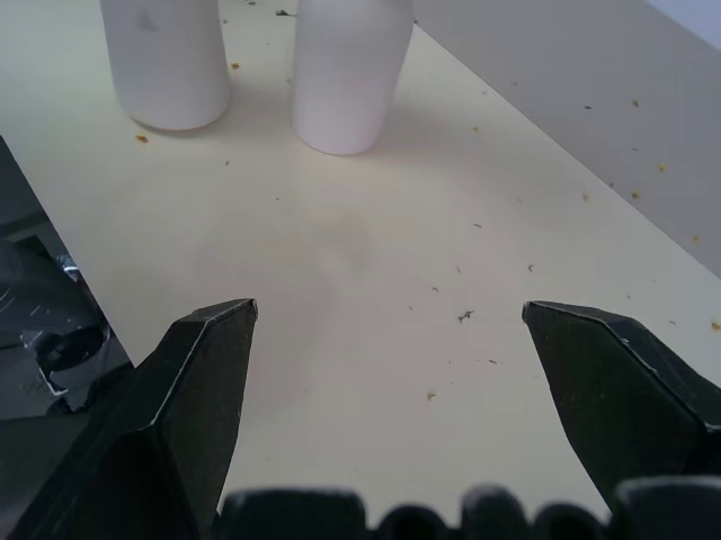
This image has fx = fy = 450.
Could you estimate how far the spot at pixel (452, 57) is from the camera? 0.481 m
Could you estimate how far the spot at pixel (204, 296) is from the camera? 0.262 m
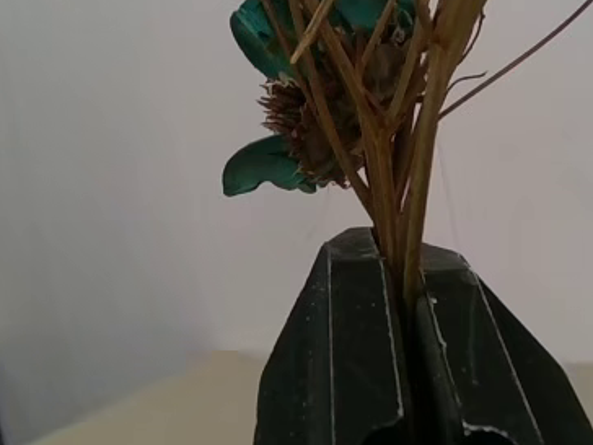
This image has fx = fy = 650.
Could you estimate how far the spot at pixel (492, 344) is from the camera? 0.067 m
Could you estimate how far the spot at pixel (399, 152) is from the camera? 0.084 m
